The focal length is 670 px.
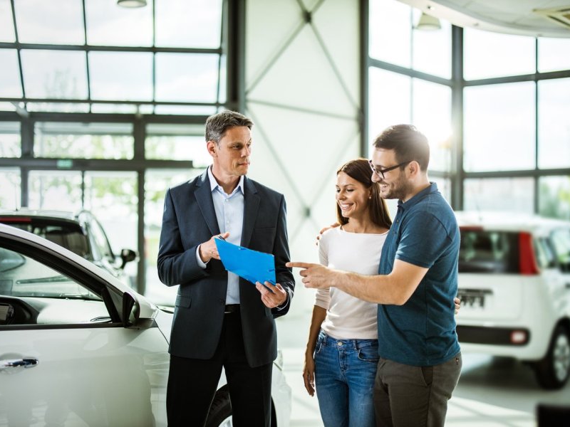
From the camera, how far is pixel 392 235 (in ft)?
7.56

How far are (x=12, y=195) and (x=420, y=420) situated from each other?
9.23 meters

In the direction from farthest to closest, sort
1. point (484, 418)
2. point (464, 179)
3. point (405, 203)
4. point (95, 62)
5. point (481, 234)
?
point (464, 179) > point (95, 62) > point (481, 234) > point (484, 418) > point (405, 203)

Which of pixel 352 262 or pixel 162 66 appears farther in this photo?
pixel 162 66

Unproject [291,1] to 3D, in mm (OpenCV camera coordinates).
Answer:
(111, -3475, 11046)

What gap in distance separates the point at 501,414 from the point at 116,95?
7763mm

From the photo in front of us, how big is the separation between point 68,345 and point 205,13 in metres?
8.97

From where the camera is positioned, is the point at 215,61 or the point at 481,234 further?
the point at 215,61

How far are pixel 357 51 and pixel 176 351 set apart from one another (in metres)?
9.82

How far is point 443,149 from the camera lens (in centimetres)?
1319

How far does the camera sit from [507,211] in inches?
497

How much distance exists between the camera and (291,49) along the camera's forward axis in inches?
435

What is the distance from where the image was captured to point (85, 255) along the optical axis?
5.52 metres

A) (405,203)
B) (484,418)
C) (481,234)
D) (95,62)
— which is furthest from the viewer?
(95,62)

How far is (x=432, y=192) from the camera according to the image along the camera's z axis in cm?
227

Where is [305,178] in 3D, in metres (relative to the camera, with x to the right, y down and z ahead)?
(0.34, -0.57, 11.13)

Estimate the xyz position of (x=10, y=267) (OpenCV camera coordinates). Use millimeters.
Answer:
(-1158, 230, 2852)

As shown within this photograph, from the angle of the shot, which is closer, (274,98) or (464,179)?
(274,98)

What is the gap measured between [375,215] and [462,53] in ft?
37.4

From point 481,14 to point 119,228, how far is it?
657cm

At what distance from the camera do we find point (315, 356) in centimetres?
264

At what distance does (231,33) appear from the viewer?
10.7 meters

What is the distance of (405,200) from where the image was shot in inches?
90.8
